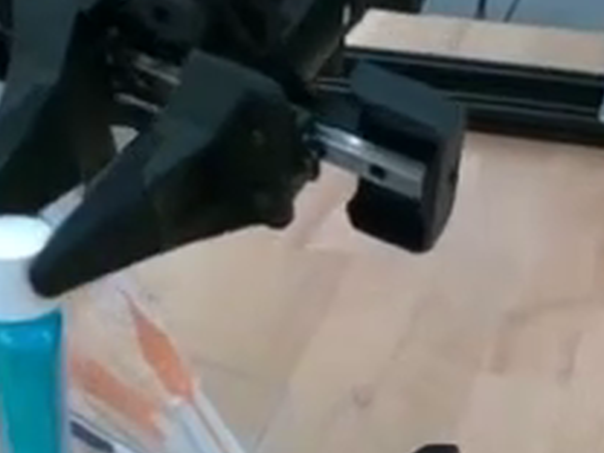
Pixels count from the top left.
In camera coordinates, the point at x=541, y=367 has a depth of 46.8 cm.
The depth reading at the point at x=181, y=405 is 38.2 cm.
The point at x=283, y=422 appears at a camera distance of 46.4 cm.
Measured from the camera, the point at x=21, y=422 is 27.6 cm away.
